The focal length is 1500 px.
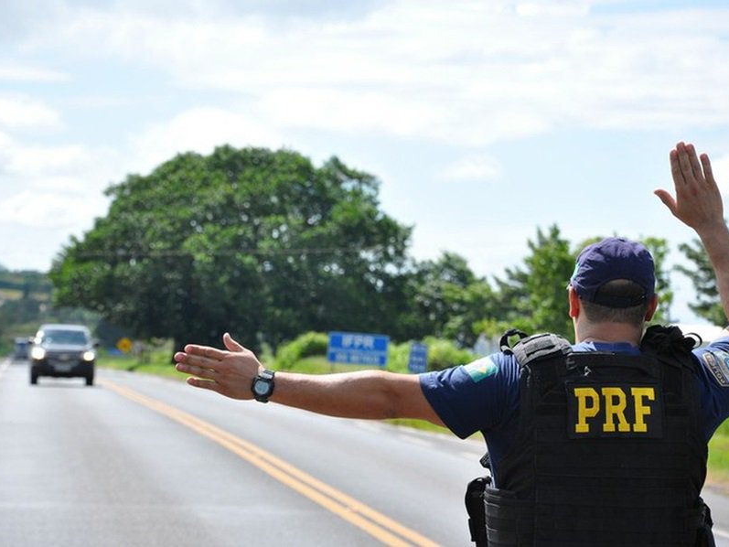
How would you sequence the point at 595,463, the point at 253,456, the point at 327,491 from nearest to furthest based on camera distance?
the point at 595,463 → the point at 327,491 → the point at 253,456

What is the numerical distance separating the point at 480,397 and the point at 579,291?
0.42 meters

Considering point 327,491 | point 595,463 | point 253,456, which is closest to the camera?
point 595,463

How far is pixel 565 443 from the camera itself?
405 cm

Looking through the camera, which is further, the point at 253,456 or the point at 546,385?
the point at 253,456

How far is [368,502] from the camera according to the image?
14.2 metres

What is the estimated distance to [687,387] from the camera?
4.15 metres

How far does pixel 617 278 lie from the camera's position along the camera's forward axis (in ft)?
13.6

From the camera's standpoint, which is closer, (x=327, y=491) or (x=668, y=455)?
(x=668, y=455)

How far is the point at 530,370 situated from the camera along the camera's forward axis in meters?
4.09

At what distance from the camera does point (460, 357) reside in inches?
1854

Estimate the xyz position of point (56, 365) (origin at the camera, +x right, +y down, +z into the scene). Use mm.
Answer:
(-8202, 2446, 39980)

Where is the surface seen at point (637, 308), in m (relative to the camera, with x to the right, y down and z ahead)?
(0.77, 0.10, 4.19)

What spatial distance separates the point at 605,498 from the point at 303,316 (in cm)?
7498

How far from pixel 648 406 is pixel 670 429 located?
93 mm

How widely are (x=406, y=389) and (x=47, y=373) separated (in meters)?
37.1

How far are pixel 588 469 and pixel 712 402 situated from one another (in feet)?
1.42

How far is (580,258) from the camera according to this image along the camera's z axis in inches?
168

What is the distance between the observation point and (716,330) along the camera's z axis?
78777 millimetres

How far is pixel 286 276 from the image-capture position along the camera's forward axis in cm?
7973

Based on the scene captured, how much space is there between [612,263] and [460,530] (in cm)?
842

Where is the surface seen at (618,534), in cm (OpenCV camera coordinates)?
(68, 70, 403)

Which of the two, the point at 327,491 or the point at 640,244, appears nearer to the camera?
the point at 640,244
